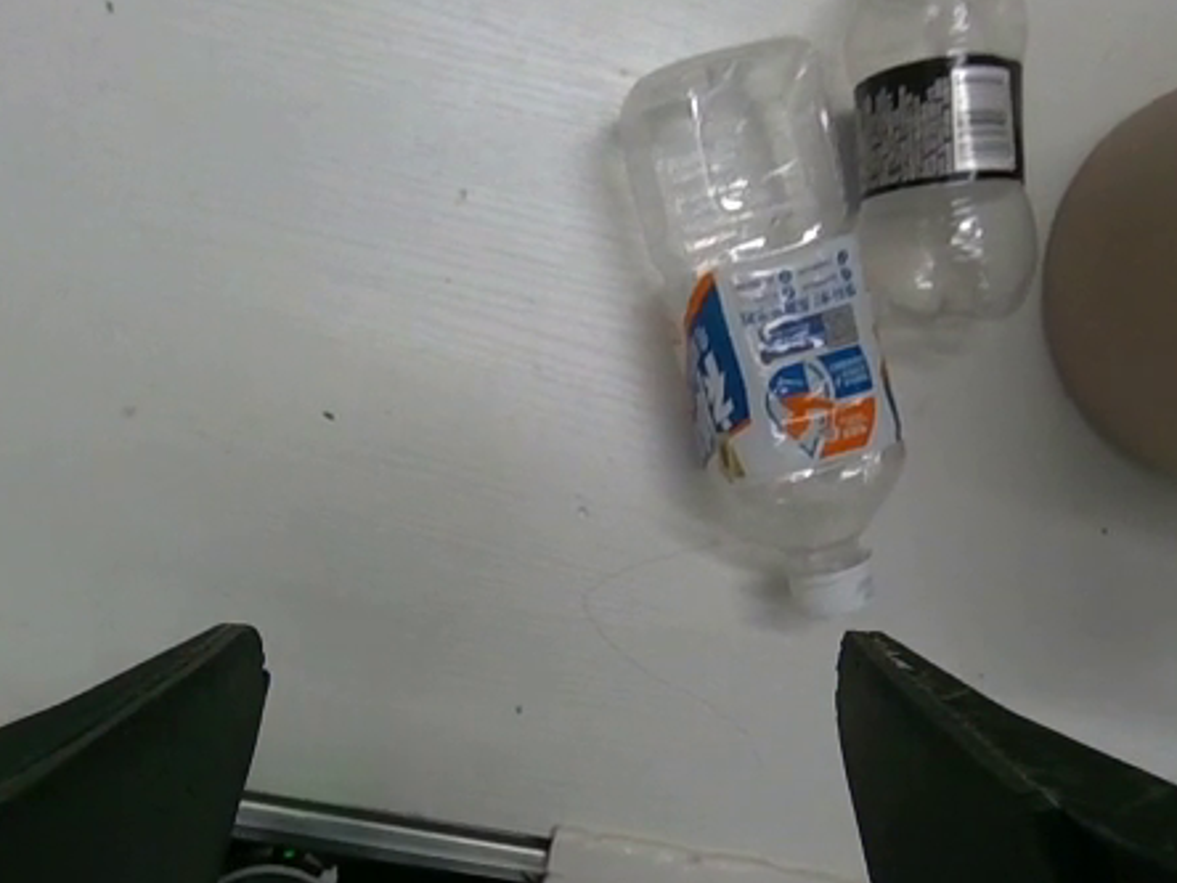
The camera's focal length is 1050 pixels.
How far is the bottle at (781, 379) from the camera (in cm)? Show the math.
True span ≈ 19.2 cm
Endpoints: (710, 56), (833, 613)
Span in pixels = sqrt((833 - 710)^2 + (613 - 56)^2) = 570 px
Depth = focal length * true span / span in pixels = 1050 * 19.2 / 570 = 35.4 cm
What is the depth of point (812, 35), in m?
0.387
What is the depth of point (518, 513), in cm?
40.0
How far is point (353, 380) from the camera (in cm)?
38.4
